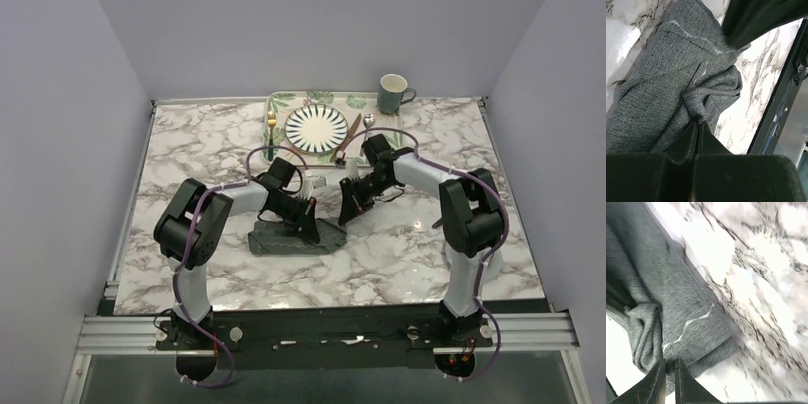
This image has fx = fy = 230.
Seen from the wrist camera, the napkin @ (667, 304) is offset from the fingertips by 2 mm left.
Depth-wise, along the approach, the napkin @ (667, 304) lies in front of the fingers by 31 mm.
